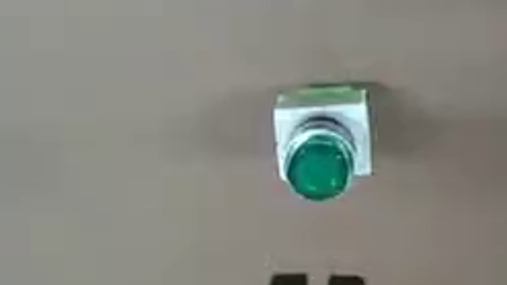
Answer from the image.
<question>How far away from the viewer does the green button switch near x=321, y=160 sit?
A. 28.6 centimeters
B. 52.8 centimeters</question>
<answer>A.</answer>
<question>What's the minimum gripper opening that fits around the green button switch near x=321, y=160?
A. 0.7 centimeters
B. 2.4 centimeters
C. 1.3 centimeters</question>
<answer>B.</answer>
